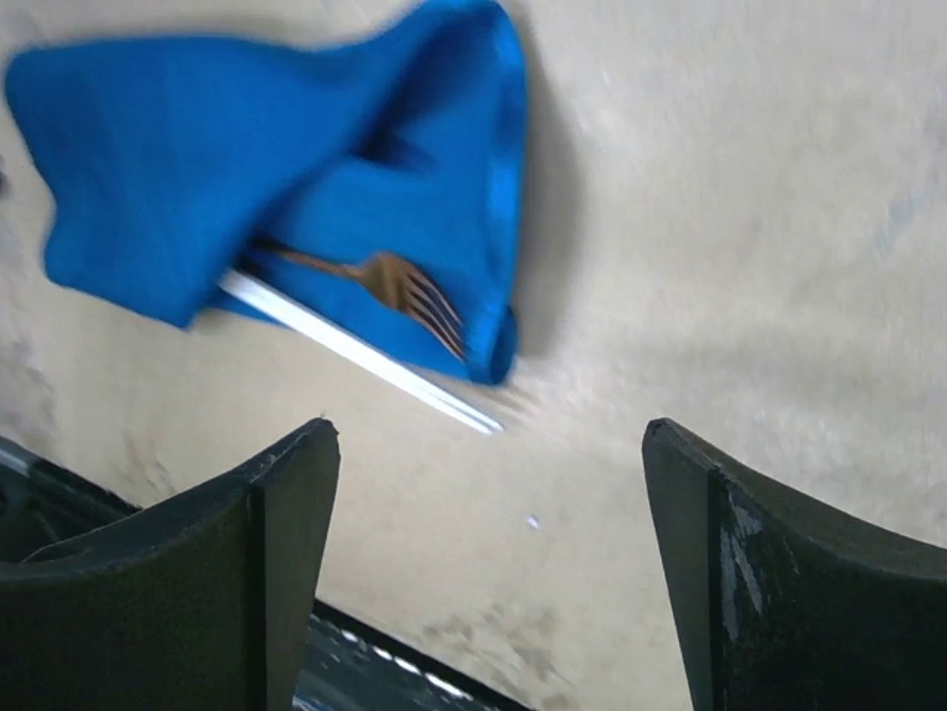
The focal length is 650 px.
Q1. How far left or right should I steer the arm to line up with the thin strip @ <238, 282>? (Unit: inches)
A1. 4.2in left or so.

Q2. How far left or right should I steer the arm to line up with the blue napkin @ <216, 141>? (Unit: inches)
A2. 4.0in left or so.

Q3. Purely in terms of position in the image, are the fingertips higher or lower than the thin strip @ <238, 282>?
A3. The fingertips are lower in the image.

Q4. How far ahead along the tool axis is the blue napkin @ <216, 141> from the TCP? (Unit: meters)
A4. 0.127m or so.

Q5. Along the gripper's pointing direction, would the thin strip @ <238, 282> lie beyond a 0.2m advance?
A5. no

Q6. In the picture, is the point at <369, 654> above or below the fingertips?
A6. The point at <369, 654> appears below the fingertips in the picture.

